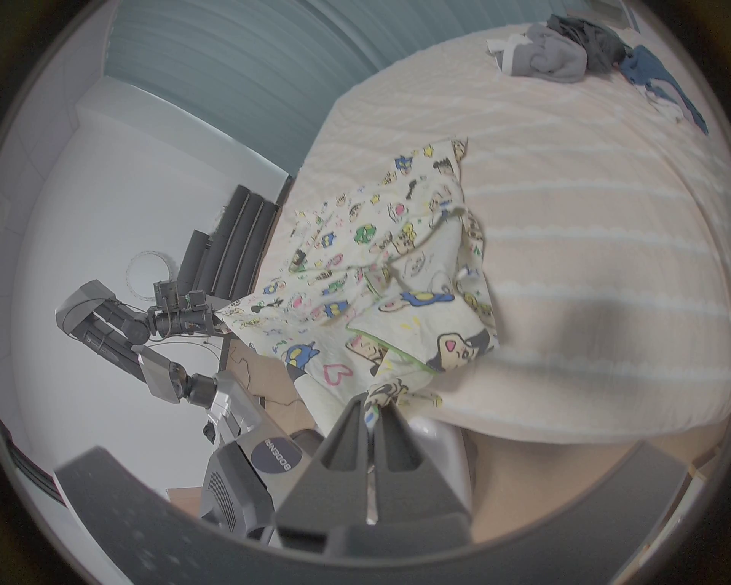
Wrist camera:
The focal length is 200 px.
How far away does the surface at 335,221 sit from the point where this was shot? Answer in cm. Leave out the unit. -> 45.1
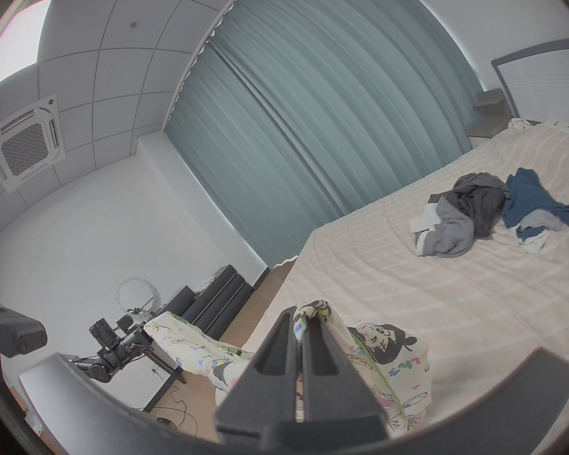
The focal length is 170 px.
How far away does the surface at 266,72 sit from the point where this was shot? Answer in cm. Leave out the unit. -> 128.1
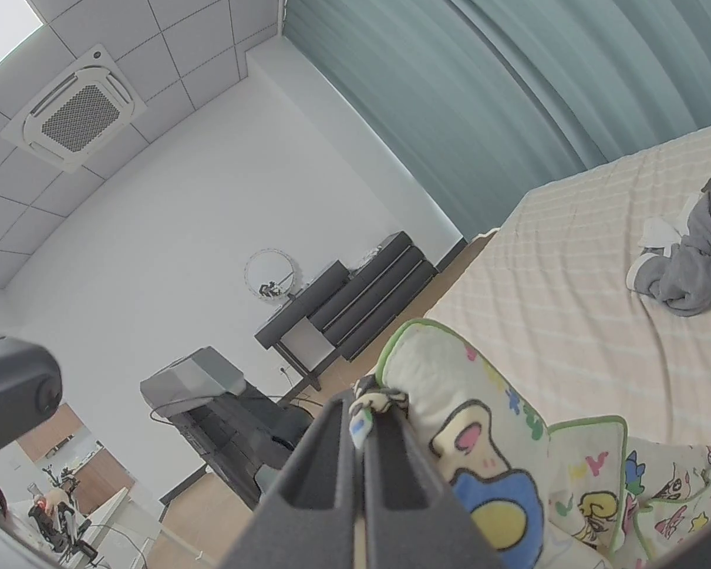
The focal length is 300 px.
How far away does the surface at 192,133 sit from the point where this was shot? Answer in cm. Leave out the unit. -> 260.1
